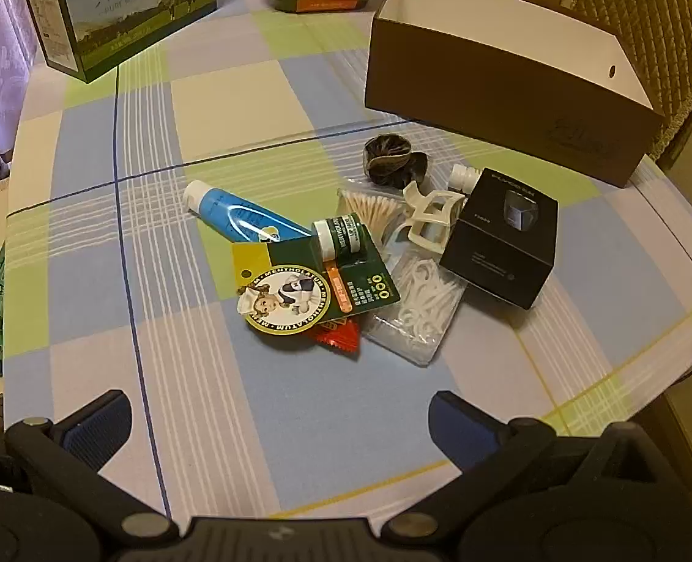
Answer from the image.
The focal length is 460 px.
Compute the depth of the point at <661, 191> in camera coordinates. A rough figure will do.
48 cm
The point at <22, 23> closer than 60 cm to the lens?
no
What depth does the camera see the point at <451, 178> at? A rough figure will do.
43 cm
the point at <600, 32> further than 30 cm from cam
yes
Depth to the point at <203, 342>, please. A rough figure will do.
33 cm
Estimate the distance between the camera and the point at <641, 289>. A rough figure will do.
39 cm
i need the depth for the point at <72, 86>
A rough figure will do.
49 cm
